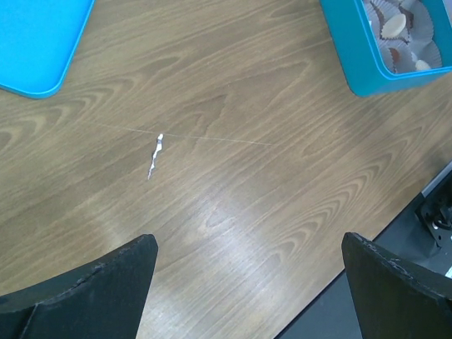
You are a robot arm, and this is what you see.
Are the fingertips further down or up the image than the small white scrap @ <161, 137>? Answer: down
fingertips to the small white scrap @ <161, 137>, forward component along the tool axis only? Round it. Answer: 0.18 m
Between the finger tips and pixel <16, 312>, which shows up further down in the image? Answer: pixel <16, 312>
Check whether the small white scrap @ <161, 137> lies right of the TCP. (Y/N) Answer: N
